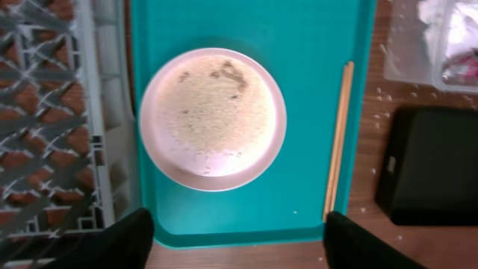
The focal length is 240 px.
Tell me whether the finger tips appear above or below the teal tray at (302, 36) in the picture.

below

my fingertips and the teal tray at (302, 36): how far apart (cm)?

approximately 29.4 cm

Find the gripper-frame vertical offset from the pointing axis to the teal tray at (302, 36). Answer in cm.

up 4.9 cm

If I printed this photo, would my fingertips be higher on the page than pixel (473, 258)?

yes

